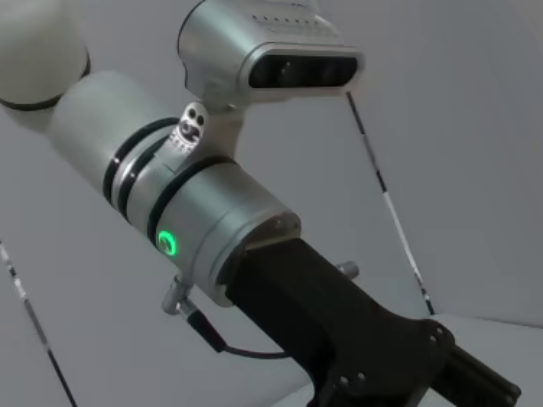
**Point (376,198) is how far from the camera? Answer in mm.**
1003 mm

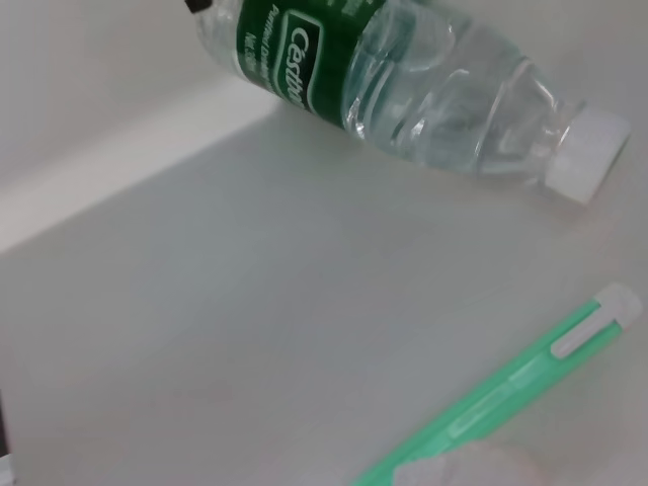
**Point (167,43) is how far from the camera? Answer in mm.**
317 mm

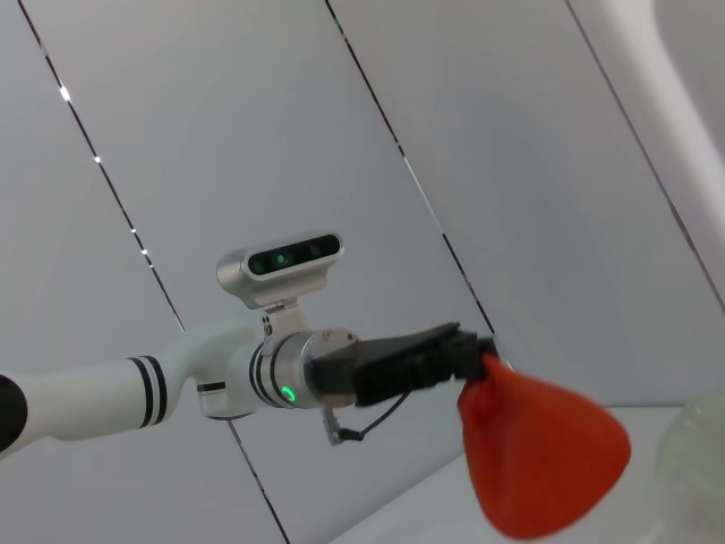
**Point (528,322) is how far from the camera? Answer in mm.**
961 mm

